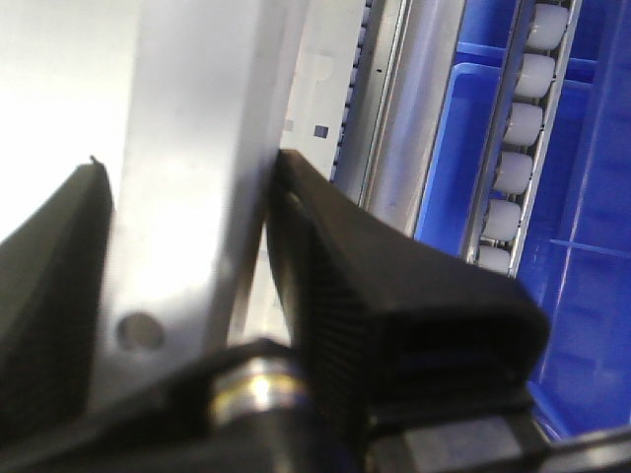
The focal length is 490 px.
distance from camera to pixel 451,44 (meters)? 0.285 metres
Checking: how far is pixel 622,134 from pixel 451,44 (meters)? 0.105 metres
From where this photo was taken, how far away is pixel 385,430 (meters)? 0.061 metres
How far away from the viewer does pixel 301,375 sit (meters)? 0.064 metres
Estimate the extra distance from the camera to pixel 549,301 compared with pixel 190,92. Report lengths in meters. 0.220 metres
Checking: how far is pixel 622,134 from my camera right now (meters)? 0.264 metres
